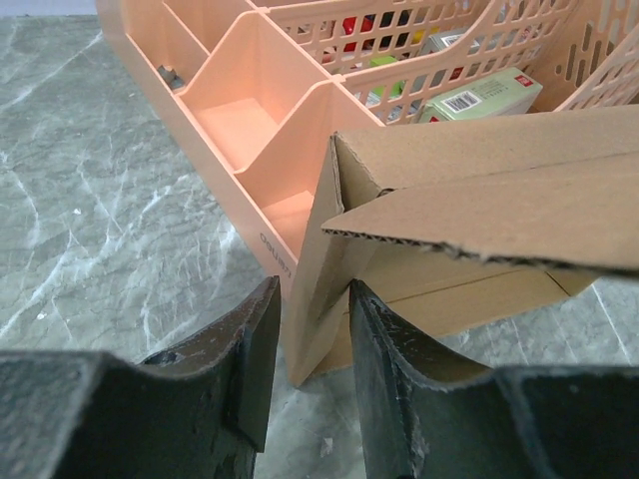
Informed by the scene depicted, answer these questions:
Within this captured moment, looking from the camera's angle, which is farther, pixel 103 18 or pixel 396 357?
pixel 103 18

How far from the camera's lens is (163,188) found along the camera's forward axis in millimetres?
261

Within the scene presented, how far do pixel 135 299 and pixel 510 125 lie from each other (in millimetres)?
197

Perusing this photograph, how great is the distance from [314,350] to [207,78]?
192 millimetres

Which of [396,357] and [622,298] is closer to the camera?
[396,357]

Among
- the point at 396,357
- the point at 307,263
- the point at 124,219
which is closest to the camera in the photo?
the point at 396,357

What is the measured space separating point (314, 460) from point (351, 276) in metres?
0.099

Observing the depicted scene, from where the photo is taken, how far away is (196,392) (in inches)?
2.29

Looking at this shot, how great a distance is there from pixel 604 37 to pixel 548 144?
0.906 ft

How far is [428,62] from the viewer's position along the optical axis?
0.253 metres

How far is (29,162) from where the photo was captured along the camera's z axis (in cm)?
25.4

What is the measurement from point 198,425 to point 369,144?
86 mm

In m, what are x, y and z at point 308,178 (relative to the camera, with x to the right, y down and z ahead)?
(-0.007, -0.043, 0.266)

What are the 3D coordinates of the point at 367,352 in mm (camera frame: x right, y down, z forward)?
(13, 30, 104)

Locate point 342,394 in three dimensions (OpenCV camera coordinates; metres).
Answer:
(0.013, 0.079, 0.202)

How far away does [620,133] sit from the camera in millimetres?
139

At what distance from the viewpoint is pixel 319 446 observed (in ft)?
0.610

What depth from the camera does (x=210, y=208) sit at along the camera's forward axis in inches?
10.17

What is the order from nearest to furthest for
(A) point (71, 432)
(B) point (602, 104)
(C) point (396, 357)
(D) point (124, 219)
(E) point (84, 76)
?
(A) point (71, 432)
(C) point (396, 357)
(D) point (124, 219)
(B) point (602, 104)
(E) point (84, 76)

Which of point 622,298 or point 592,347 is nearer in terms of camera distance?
point 592,347

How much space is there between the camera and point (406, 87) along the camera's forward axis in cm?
26.1

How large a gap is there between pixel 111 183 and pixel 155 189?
2.8cm

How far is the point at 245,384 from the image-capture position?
0.088 meters
